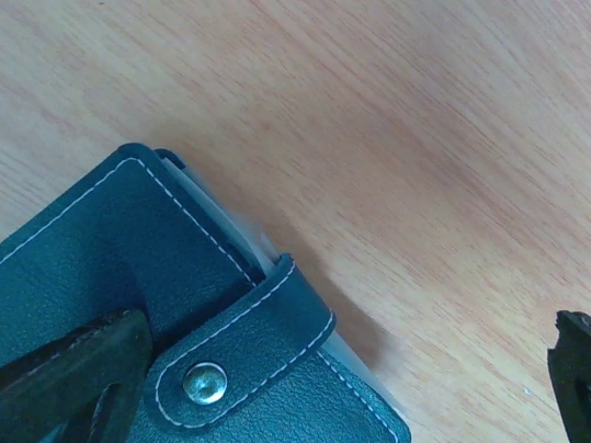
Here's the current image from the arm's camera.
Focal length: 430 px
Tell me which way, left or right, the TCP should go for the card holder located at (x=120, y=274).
Left
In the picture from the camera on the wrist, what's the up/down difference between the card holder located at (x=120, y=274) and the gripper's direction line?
Up 14 millimetres
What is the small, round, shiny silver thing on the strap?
A snap button
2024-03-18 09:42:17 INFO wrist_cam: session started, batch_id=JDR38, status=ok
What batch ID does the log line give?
The batch ID is JDR38.
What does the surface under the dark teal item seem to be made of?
It seems to be made of wood or a wood-look material.
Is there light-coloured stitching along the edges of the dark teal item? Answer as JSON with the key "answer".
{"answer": "yes"}
